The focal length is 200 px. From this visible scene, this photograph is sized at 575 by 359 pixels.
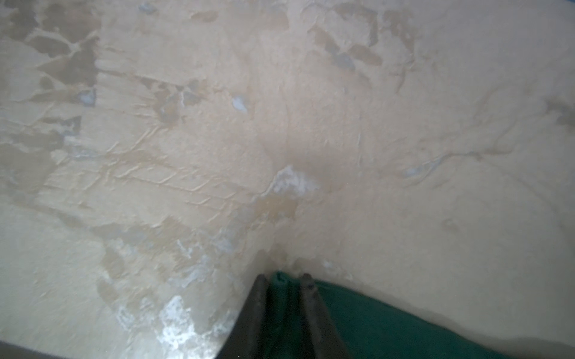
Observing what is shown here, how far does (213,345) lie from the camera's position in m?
0.10

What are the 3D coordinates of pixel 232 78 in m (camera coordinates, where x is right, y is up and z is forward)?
(-0.028, 0.049, 0.107)

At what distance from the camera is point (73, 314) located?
9.3 cm

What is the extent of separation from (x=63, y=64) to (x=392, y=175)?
0.18m

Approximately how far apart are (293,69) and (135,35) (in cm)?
8.5

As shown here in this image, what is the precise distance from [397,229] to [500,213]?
58 millimetres

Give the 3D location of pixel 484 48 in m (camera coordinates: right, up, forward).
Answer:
(0.116, 0.070, 0.117)

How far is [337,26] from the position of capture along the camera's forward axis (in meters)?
0.11

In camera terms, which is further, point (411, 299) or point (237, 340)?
point (411, 299)

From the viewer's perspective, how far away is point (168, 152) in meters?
0.10

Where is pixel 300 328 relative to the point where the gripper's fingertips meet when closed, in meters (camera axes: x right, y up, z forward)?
(0.009, -0.016, 0.000)

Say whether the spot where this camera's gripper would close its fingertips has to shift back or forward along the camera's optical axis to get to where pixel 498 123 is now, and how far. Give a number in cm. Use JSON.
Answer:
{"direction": "forward", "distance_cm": 1.9}

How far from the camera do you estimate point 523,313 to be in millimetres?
104

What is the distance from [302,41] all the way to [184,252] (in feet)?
0.39

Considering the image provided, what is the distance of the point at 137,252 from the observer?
0.318ft

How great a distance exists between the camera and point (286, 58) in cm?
11.0

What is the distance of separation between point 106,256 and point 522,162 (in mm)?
221

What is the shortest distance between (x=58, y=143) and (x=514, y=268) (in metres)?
0.24

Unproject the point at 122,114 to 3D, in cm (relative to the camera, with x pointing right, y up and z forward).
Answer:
(-8.2, 3.0, 10.3)

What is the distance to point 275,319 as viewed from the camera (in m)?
0.10

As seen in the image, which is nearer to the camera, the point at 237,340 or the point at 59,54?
the point at 237,340

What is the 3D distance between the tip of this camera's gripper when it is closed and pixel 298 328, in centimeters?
1.8

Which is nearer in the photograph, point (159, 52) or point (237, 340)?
point (237, 340)

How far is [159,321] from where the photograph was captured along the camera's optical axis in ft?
0.31

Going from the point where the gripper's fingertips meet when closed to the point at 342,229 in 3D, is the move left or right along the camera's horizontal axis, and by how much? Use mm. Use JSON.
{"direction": "right", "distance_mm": 31}
